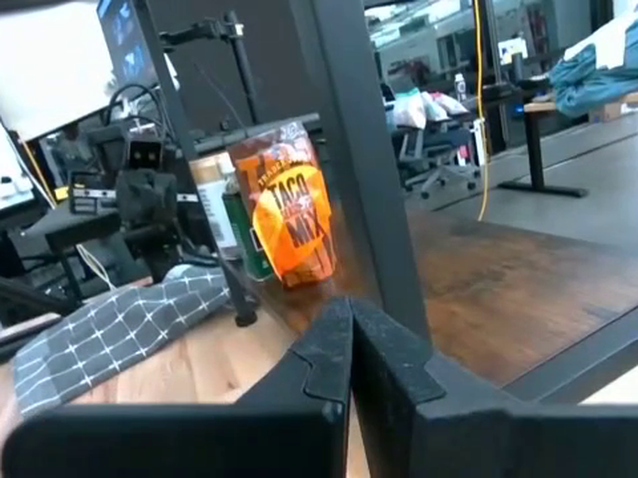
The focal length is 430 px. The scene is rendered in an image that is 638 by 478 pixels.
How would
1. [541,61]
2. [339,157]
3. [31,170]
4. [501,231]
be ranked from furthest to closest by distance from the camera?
[541,61], [31,170], [501,231], [339,157]

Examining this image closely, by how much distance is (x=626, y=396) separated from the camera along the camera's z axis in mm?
314

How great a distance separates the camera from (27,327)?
758mm

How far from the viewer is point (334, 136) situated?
12.5 cm

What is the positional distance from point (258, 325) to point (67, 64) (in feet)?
10.10

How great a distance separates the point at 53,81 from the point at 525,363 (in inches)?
134.97

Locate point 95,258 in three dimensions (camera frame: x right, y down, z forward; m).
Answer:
(-1.548, 0.133, 2.928)

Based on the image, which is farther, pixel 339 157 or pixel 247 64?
pixel 247 64

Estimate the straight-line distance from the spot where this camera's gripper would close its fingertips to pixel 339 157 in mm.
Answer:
47

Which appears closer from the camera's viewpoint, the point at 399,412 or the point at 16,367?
the point at 399,412

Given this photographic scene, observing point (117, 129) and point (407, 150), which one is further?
point (407, 150)

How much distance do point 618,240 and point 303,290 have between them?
239.3 cm

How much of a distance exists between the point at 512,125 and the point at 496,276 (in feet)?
14.57

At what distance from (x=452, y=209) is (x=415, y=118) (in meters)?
1.26

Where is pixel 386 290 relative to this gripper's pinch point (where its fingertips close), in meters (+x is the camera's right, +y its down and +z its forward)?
(0.013, -0.003, 0.025)

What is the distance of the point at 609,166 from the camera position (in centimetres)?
334.3

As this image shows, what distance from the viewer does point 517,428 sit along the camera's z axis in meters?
0.04

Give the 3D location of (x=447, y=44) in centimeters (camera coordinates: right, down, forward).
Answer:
(112.5, -171.1, 381.1)

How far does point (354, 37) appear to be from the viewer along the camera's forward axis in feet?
0.38

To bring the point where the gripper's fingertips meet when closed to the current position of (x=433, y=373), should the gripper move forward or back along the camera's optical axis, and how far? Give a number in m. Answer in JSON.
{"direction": "back", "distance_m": 0.043}

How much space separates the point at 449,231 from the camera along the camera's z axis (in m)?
0.39

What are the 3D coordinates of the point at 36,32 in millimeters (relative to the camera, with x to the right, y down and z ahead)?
(-1843, -1349, 2743)

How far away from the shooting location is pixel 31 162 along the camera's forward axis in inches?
111.79

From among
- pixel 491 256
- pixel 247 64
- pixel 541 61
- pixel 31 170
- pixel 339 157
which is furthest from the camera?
pixel 541 61

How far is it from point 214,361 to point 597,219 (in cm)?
265.3

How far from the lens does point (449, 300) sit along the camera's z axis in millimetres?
277

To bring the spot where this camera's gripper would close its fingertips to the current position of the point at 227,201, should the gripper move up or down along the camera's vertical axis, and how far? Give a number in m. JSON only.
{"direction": "up", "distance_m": 0.052}
